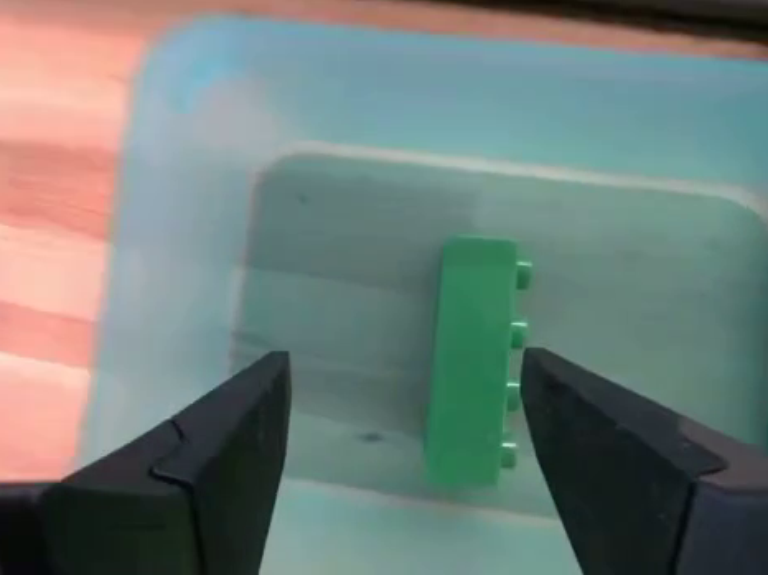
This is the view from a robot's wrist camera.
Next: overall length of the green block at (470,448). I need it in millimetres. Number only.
70
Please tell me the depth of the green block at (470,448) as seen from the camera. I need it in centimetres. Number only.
15.0
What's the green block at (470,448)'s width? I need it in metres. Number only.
0.021
